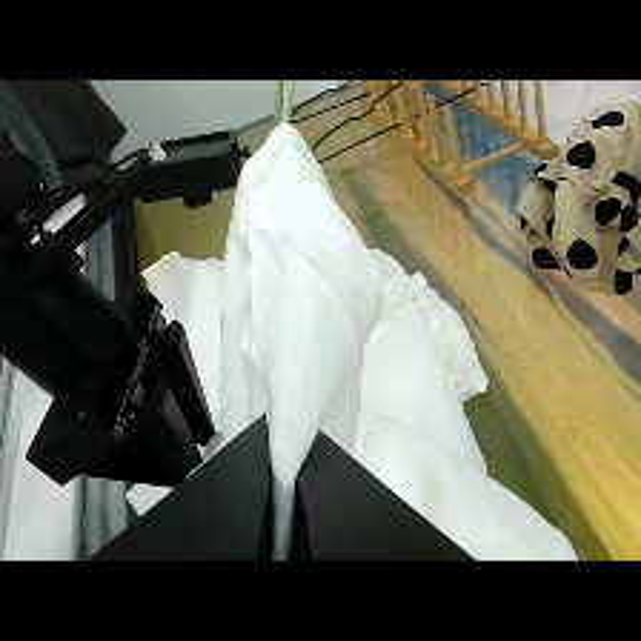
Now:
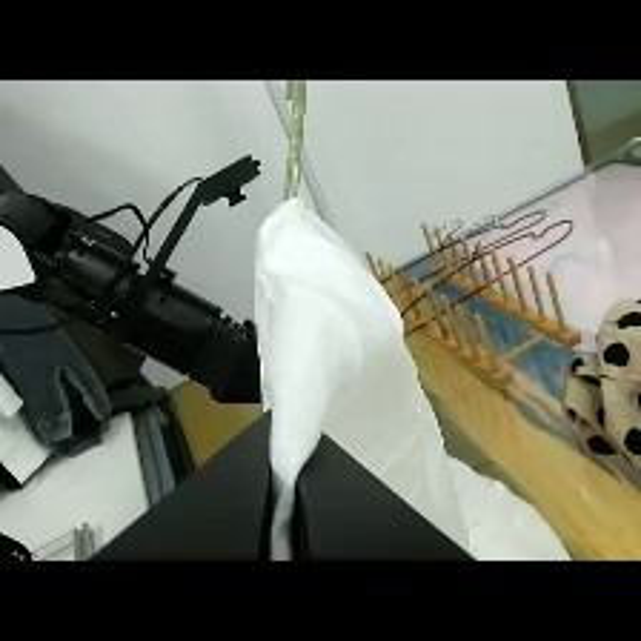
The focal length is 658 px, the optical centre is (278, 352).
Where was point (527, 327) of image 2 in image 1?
[505, 134]
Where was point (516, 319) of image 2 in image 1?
[493, 123]
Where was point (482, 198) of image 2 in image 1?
out of view
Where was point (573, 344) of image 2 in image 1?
[550, 157]
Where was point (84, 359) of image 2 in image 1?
[30, 127]
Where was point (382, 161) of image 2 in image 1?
out of view
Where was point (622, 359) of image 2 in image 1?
[588, 161]
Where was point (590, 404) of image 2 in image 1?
[543, 212]
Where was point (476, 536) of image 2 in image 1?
[385, 328]
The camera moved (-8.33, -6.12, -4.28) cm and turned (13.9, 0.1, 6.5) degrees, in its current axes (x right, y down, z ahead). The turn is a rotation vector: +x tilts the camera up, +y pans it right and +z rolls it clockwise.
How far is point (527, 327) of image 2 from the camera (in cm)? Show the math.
In image 1: (505, 134)
Lens distortion: small
Without the rotation = (505, 134) rotated by (-13.9, -0.1, -6.5) degrees = (476, 278)
Parallax in x = 476 − 527 = -51 px
Pixels from centre = 476 − 278 = 198 px
Depth = (focal length × move right − pixels from centre × move ahead) / parallax = (658 × (-8.33) − 198 × (-4.28)) / (-51) = (-5481.14 − (-847.44)) / (-51) = -4633.7 / (-51) = 90.9 cm
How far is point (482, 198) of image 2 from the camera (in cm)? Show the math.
In image 1: out of view, so can't triangulate
Depth by eye ≈ 123.7 cm
